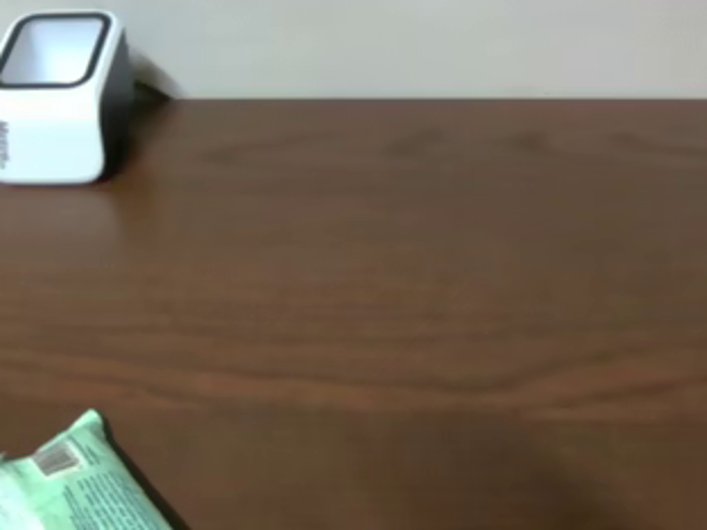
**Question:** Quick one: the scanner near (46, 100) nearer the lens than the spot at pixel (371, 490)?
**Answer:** no

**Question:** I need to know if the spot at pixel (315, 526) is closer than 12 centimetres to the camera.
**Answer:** no

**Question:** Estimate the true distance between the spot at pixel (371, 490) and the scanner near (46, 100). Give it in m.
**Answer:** 0.328 metres

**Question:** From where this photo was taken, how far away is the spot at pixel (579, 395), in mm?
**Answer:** 331 millimetres

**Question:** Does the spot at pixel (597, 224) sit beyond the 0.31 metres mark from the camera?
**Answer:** yes

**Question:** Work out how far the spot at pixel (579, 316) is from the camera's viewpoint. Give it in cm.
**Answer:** 37.6 centimetres

